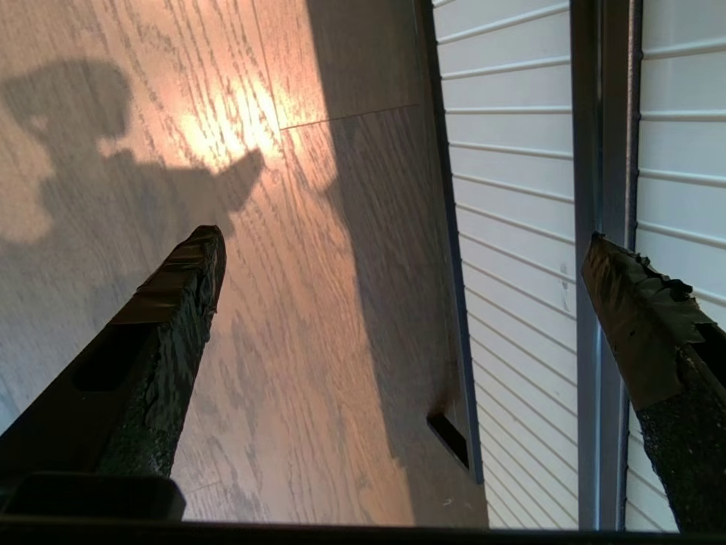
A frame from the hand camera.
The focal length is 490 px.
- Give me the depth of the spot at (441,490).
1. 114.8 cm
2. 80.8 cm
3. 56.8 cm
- 3. 56.8 cm
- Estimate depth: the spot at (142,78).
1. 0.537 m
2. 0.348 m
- 2. 0.348 m
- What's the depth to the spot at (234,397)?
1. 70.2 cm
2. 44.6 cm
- 2. 44.6 cm
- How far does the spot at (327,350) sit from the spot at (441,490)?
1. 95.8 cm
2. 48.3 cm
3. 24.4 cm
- 3. 24.4 cm
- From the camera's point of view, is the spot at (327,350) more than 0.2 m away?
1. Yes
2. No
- 1. Yes
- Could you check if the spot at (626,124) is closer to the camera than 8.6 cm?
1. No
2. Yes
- 1. No
